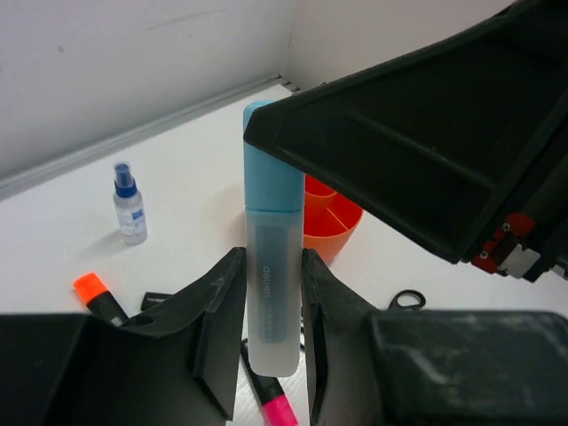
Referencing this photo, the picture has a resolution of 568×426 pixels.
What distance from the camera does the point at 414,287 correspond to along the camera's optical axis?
0.514m

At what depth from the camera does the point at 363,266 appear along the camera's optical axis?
51.7 centimetres

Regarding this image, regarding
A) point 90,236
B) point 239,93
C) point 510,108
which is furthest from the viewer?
point 239,93

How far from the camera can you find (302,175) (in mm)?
131

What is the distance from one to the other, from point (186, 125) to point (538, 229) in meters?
0.614

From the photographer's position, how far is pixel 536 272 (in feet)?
0.290

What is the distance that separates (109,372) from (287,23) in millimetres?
866

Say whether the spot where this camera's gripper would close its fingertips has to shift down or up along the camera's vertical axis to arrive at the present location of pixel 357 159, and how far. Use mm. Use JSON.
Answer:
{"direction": "up", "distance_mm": 35}

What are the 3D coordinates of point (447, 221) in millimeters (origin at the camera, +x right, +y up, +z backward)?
(48, -1, -102)

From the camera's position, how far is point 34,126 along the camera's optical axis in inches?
19.59

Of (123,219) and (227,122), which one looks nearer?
(123,219)

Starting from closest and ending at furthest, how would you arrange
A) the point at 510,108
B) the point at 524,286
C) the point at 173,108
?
the point at 510,108 → the point at 524,286 → the point at 173,108

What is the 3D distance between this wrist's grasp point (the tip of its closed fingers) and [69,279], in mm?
366

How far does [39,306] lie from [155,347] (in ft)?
1.405

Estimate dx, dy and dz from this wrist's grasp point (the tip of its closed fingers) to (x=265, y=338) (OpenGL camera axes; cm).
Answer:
(-0.3, -3.6, -0.2)

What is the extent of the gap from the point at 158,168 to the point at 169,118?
15.3 cm

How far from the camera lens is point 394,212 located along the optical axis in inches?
4.19

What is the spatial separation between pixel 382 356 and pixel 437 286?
21.47 inches

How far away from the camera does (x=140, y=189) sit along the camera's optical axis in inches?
20.30

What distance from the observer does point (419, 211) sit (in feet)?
0.347

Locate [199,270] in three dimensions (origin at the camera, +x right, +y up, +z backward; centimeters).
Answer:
(-11.4, -6.9, -45.3)

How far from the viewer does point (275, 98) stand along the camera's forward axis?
75.1 centimetres

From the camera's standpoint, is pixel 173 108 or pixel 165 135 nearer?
pixel 165 135

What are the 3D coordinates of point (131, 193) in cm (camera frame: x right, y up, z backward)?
(-17.5, 2.7, -39.0)

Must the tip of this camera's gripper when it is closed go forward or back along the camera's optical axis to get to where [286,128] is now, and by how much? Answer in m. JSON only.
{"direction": "back", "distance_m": 0.035}

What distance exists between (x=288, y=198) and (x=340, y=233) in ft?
1.048
